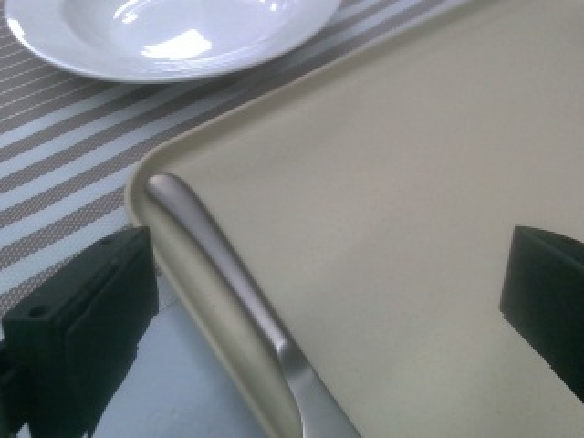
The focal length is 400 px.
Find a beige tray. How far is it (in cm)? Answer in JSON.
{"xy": [491, 125], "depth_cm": 22.5}
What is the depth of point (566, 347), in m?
0.07
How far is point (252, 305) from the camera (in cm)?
16.4
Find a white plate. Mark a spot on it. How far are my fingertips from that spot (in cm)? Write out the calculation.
Where the fingertips would meet: at (322, 245), depth ≈ 11.4 cm
White plate: at (150, 41), depth ≈ 26.5 cm
Forward = object depth − fingertip depth = 26.5 − 11.4 = 15.1 cm
Right of the fingertips ≈ -10.2 cm
Down from the fingertips ≈ -12.7 cm
Distance = √(forward² + right² + down²) = √(15.1² + (-10.2)² + (-12.7)²) = 22.2 cm
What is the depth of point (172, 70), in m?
0.21
